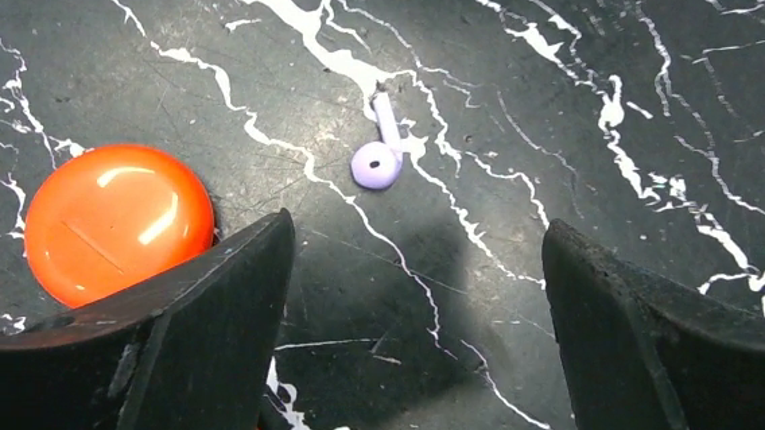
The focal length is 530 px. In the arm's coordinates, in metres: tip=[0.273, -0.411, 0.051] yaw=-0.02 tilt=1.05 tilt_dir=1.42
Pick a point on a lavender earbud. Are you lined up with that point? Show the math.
Lavender earbud: pixel (375, 165)
Going straight down, the gripper lands at: (393, 232)
Offset right in the image ~ -0.008 m
Offset up in the image ~ 0.022 m
Image right, in the arm's axes = (cos(yaw), sin(yaw)) = (cos(-0.02), sin(-0.02)) = (1.000, -0.020)
Image up, in the arm's axes = (-sin(yaw), cos(yaw)) = (0.020, 1.000)
Move = offset right * image right + offset up * image up = -0.008 * (1.000, -0.020) + 0.022 * (0.020, 1.000) = (-0.008, 0.022) m
Goal = tip + move = (0.273, -0.411) + (-0.008, 0.022) = (0.265, -0.389) m
Distance to move = sqrt((-0.008)**2 + 0.022**2) = 0.023 m
Lined up (within 0.02 m)? 0.023 >= 0.02, so no
